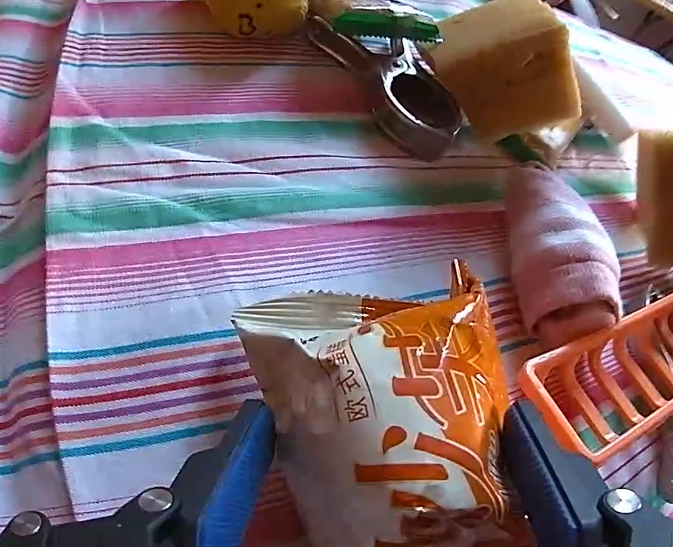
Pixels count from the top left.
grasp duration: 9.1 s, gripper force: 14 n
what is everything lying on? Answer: a colourful striped cloth
What's the depth to the point at (390, 27)? No need to be exact. Say it as you would aloud. Answer: Two hundred eighteen millimetres
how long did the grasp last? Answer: the grasp lasted 9.1 s.
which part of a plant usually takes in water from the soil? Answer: the roots
Checking: how far is the rack at (634, 366) from my camera right now? No need to be exact. Say it as you would aloud. Answer: One hundred seventy-seven millimetres
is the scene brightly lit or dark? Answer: brightly lit
what is distance of the orange-and-white snack packet at (398, 438) to the camera
No need to be exact. Say it as you would aloud. Answer: Ninety-five millimetres
Find the distance between the metal press at (398, 95) and the camera. No need to be exact. Say it as you would aloud. Answer: Two hundred thirty-four millimetres
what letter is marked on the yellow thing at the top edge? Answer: looks like a b
